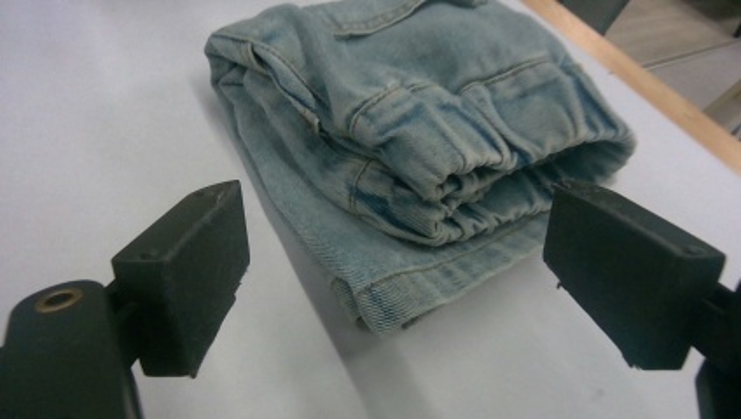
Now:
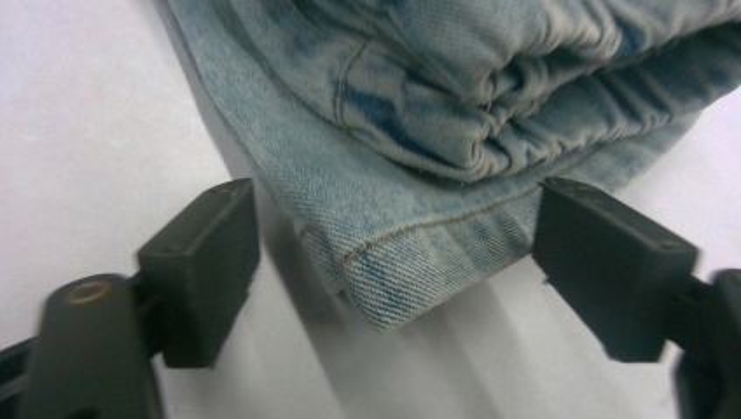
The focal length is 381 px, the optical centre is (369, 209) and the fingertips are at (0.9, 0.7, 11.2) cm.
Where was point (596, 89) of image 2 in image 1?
[523, 180]
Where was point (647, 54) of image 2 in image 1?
[542, 162]
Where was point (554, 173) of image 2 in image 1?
[501, 235]
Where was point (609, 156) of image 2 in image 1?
[539, 222]
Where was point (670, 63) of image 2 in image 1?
[573, 160]
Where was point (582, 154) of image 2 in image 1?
[521, 222]
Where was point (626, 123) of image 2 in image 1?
[543, 202]
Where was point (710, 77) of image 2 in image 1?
[595, 170]
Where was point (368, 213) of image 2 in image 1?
[372, 266]
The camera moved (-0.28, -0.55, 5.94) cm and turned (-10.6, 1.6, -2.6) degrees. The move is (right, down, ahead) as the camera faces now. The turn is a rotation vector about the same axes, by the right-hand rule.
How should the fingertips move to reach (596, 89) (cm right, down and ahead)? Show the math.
Match in image 1: (523, 180)
Lens distortion: small
Corrected for the turn = (523, 180) rotated by (10.6, -1.6, 2.6) degrees = (518, 115)
Disparity in x = 518 − 596 = -78 px
Pixels from centre = 518 − 369 = 149 px
Depth = (focal length × move right − pixels from centre × move ahead) / disparity = (381 × (-0.28) − 149 × 5.94) / (-78) = (-106.68 − 885.06) / (-78) = -991.74 / (-78) = 12.7 cm
Right of the camera = (x − centre x) × depth / focal length = (596 − 369) × 12.7 / 381 = 7.6 cm
Down from the camera = (y − centre y) × depth / focal length = (89 − 209) × 12.7 / 381 = -4.0 cm
From the fingertips = (right, down, depth) − fingertips = (7.6, -4.0, 12.7) − (0.9, 0.7, 11.2) = (6.7, -4.7, 1.5) cm
Is that point where the fingertips would close? no
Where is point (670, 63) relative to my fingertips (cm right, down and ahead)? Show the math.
Match in image 1: (573, 160)
Lens distortion: small
Corrected for the turn = (573, 160) rotated by (10.6, -1.6, 2.6) degrees = (571, 97)
Disparity in x = 571 − 670 = -99 px
Pixels from centre = 571 − 369 = 202 px
Depth = (focal length × move right − pixels from centre × move ahead) / disparity = (381 × (-0.28) − 202 × 5.94) / (-99) = (-106.68 − 1199.88) / (-99) = -1306.56 / (-99) = 13.2 cm
Right of the camera = (x − centre x) × depth / focal length = (670 − 369) × 13.2 / 381 = 10.4 cm
Down from the camera = (y − centre y) × depth / focal length = (63 − 209) × 13.2 / 381 = -5.1 cm
From the fingertips = (right, down, depth) − fingertips = (10.4, -5.1, 13.2) − (0.9, 0.7, 11.2) = (9.5, -5.8, 2.0) cm
Is that point where the fingertips would close? no
